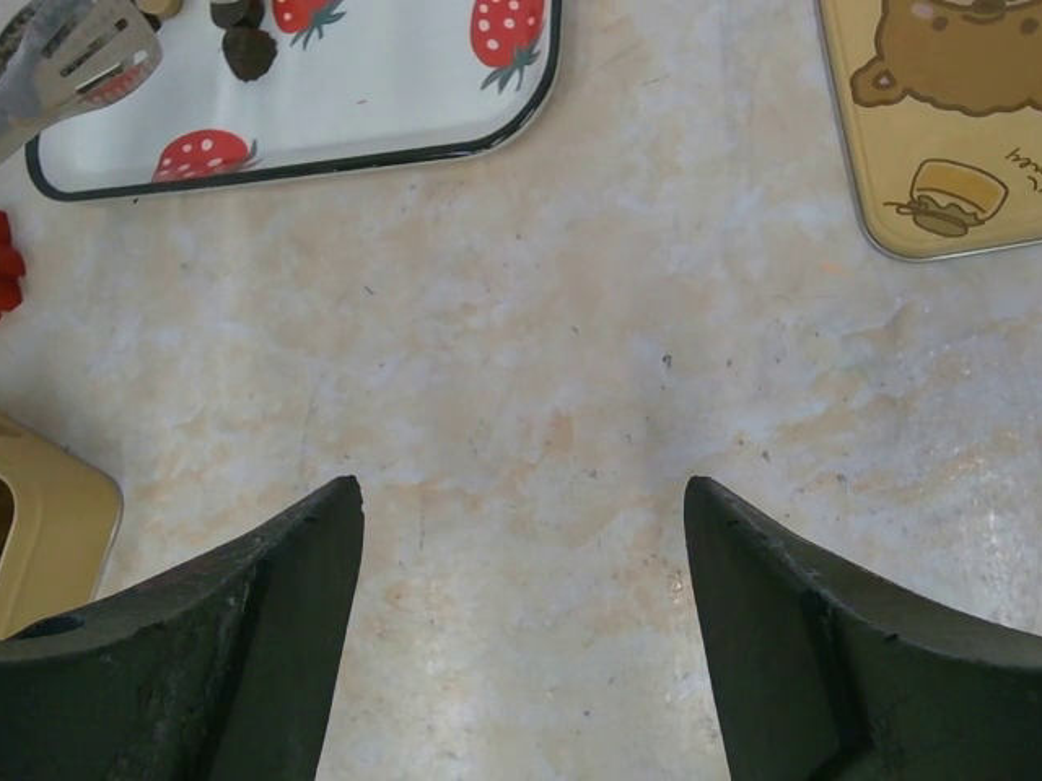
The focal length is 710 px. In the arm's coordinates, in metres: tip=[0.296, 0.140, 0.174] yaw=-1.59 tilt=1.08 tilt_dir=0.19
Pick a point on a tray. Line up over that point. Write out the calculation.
Tray: at (1037, 109)
Going straight down, the gripper lands at: (669, 505)
Error right in the picture ≈ 0.142 m
Error up in the picture ≈ 0.140 m
Picture right, in the arm's axes = (cos(yaw), sin(yaw)) = (cos(-1.59), sin(-1.59)) = (-0.019, -1.000)
Picture up, in the arm's axes = (-sin(yaw), cos(yaw)) = (1.000, -0.019)
Move = error right × picture right + error up × picture up = 0.142 × (-0.019, -1.000) + 0.140 × (1.000, -0.019) = (0.137, -0.145) m
Target = tip + move = (0.296, 0.140) + (0.137, -0.145) = (0.433, -0.005) m
Distance to move = √(0.137² + (-0.145)²) = 0.199 m
Lined up already (within 0.02 m)? 0.199 ≥ 0.02, so no
